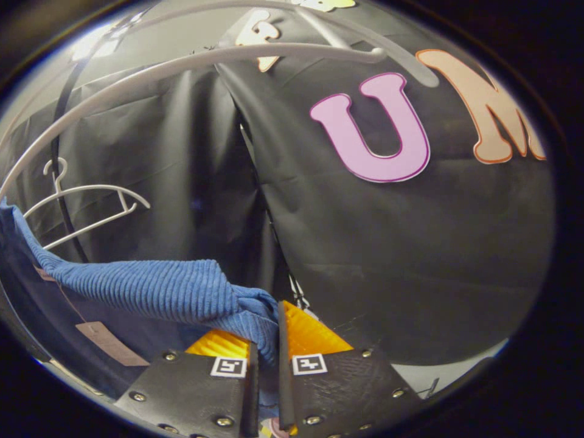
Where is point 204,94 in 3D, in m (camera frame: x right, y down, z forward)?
(-0.331, -0.583, 0.578)

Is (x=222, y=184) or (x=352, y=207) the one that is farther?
(x=222, y=184)

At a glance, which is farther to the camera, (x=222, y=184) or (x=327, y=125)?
(x=222, y=184)

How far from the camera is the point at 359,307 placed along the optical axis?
565 millimetres

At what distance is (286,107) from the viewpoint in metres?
0.52

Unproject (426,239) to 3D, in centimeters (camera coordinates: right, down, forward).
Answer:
(31.6, 5.0, 37.5)

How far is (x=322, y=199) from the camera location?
1.805 feet

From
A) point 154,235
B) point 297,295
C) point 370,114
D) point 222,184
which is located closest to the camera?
point 370,114

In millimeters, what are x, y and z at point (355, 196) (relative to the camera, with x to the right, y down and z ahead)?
(164, -64, 479)

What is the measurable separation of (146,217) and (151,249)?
0.380ft

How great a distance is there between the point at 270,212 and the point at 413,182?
1.542 feet

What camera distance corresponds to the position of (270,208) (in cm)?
67.2

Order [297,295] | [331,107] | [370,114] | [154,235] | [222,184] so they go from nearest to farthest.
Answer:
[370,114] → [331,107] → [154,235] → [222,184] → [297,295]

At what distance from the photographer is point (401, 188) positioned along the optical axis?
388 millimetres

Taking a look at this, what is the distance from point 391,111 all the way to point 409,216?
0.864ft

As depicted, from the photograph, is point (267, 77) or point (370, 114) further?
point (267, 77)

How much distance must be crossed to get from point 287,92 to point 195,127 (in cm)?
34.3

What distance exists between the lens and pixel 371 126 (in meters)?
0.37

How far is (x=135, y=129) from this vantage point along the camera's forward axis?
44.0 cm

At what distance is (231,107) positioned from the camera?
64.0 cm

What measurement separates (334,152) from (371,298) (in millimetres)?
492

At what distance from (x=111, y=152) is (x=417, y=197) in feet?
2.90

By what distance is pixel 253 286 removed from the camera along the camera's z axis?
2.100 ft
